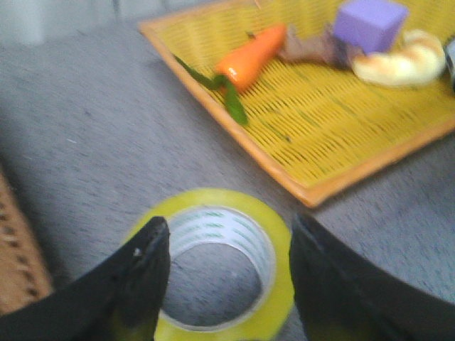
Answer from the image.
Operator: What's the along-axis gap between the gripper tips and the tape @ [220, 267] (centimeters)?
Robot: About 12.2cm
Operator: How far left or right should I steer the arm to line up with the tape @ [220, 267] (centimeters)?
Robot: Left by 0.4cm
Operator: image from the wrist: is it up or down to get on the tape @ [220, 267]
Robot: Down
